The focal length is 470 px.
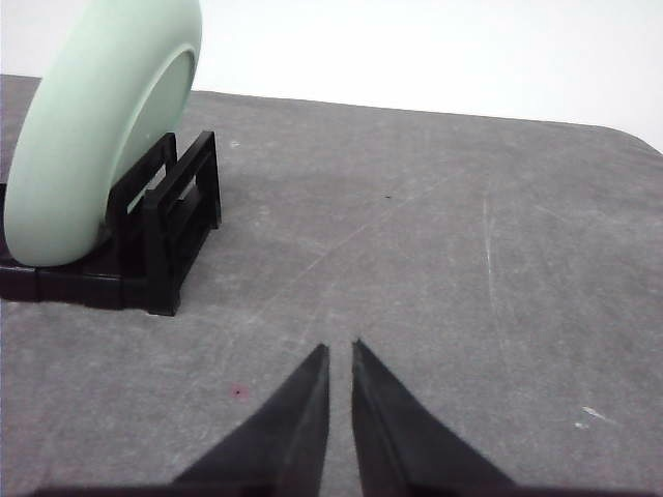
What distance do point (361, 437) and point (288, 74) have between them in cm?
65.8

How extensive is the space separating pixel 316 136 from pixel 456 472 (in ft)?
1.782

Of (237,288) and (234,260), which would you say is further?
(234,260)

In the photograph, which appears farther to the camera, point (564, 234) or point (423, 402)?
point (564, 234)

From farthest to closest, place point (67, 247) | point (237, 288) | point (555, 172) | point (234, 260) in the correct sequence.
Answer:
1. point (555, 172)
2. point (234, 260)
3. point (237, 288)
4. point (67, 247)

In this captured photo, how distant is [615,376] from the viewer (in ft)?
0.934

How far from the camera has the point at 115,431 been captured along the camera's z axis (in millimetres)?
226

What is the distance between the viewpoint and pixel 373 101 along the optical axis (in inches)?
27.71

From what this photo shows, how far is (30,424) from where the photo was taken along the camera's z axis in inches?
8.86

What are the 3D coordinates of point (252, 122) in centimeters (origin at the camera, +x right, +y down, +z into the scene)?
(-11.3, -16.0, 60.2)

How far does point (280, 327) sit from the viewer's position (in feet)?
0.970

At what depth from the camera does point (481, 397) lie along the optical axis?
263 mm

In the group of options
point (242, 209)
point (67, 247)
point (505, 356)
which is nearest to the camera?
point (67, 247)

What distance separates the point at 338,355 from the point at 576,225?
0.288 meters

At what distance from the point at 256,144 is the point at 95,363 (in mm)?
340

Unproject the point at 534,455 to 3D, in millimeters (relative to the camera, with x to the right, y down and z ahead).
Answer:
(96, 104, 235)

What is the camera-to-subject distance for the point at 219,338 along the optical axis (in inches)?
11.15

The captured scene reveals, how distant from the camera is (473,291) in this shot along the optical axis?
0.344m

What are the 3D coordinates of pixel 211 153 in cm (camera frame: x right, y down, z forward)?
(-9.6, -7.0, 35.1)

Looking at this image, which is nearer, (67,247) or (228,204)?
(67,247)

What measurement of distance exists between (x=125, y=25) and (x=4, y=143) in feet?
1.228

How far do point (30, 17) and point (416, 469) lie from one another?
31.46 inches

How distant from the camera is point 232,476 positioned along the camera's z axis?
0.225 feet
